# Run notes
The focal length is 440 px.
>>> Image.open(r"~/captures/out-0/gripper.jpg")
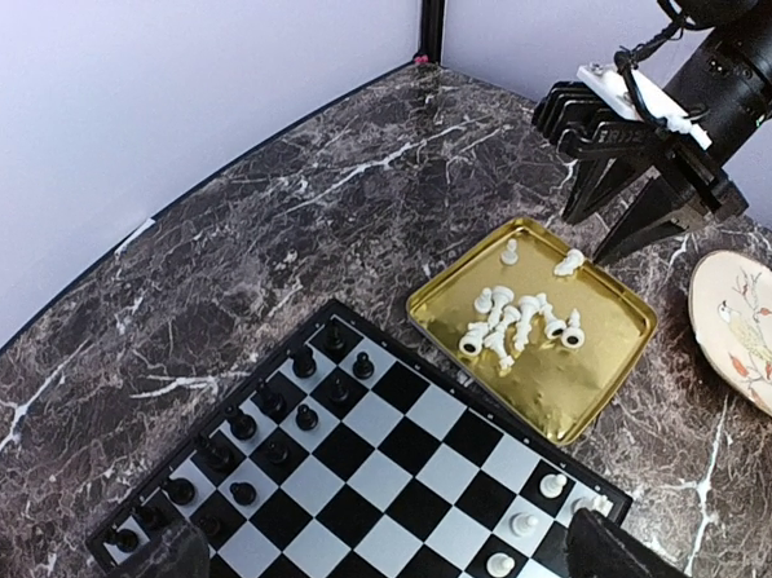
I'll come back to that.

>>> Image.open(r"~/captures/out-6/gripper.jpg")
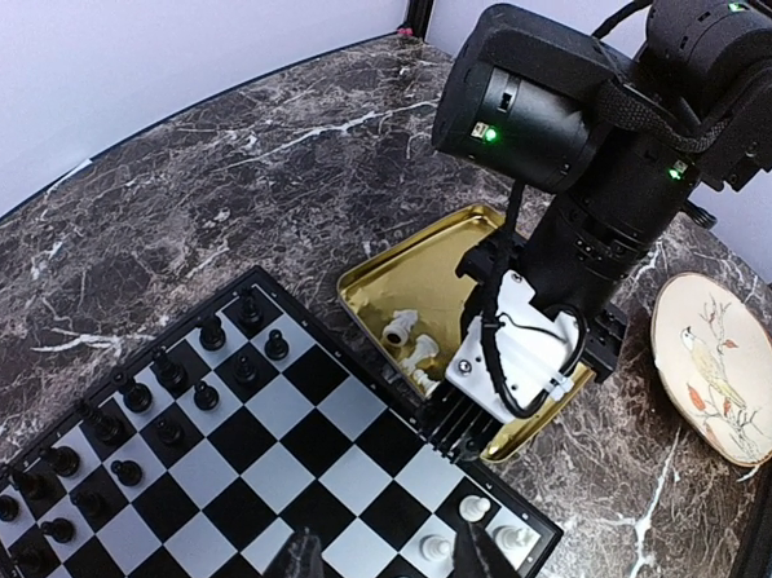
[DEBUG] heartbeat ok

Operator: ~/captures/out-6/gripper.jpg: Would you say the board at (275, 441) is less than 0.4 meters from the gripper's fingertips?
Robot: Yep
